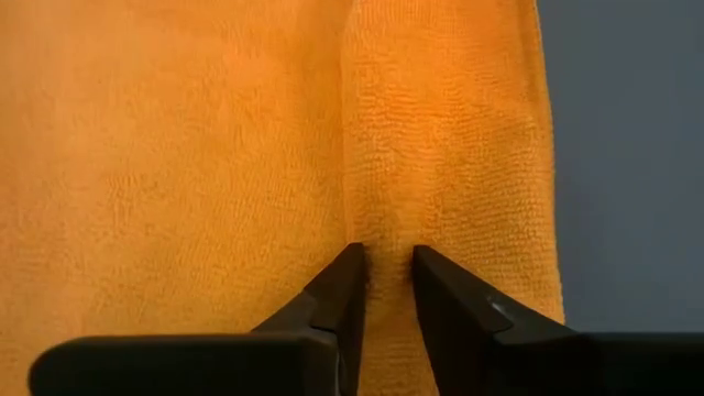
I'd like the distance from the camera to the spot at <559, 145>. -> 14.1cm
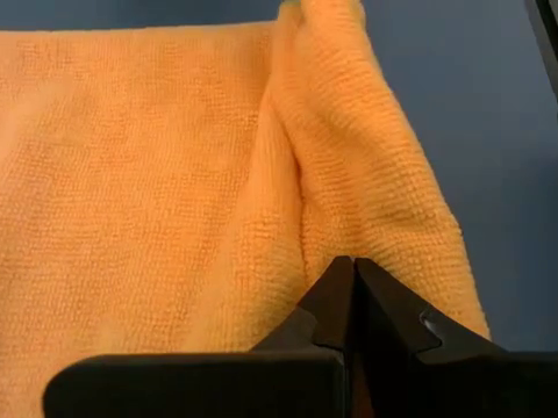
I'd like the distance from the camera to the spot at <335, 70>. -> 11.4cm
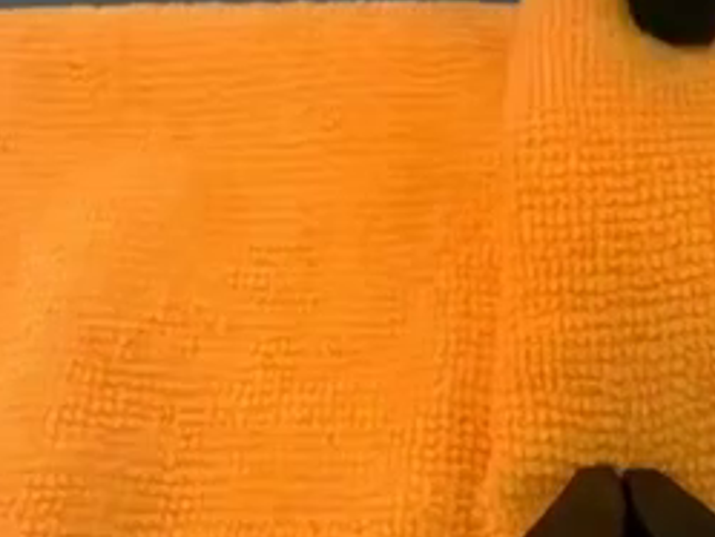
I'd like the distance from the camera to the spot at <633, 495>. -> 9.2cm
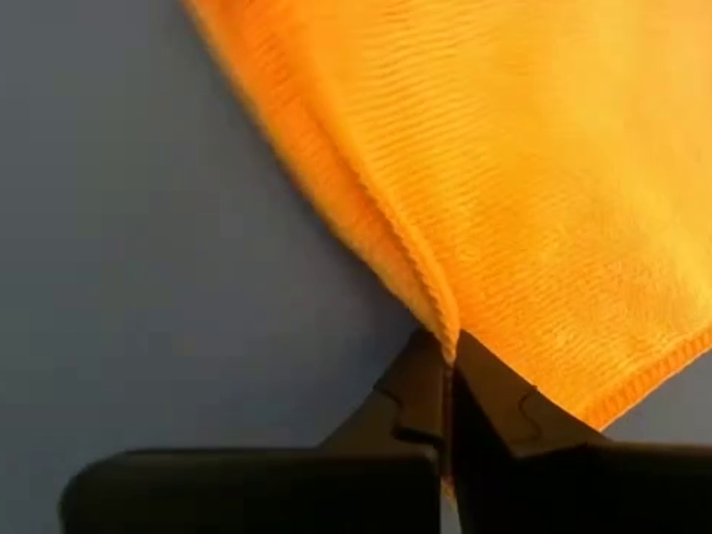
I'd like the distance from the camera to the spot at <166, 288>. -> 9.4cm
